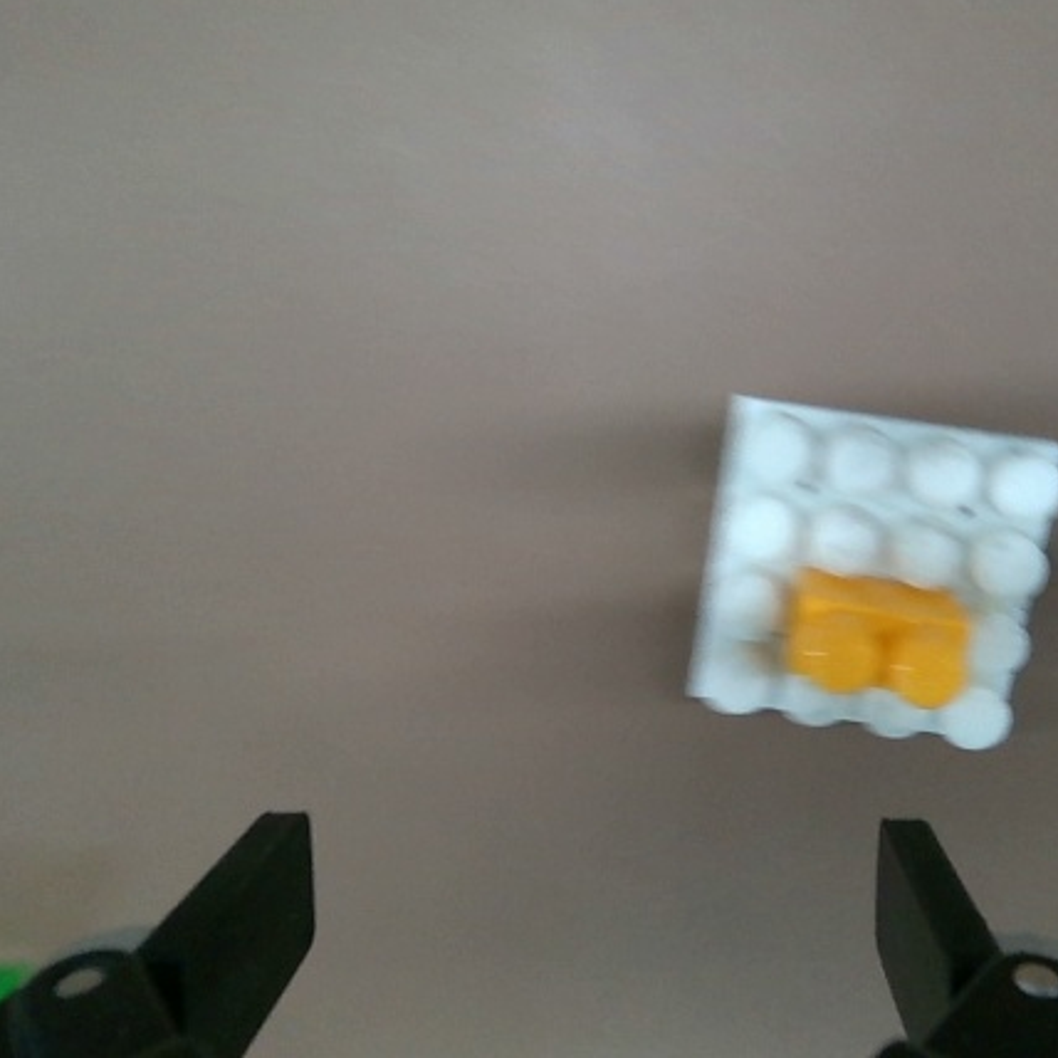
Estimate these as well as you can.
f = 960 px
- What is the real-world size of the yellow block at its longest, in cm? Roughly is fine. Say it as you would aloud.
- six centimetres
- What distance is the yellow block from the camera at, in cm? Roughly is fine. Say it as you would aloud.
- thirty-four centimetres
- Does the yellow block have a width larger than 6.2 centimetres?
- no
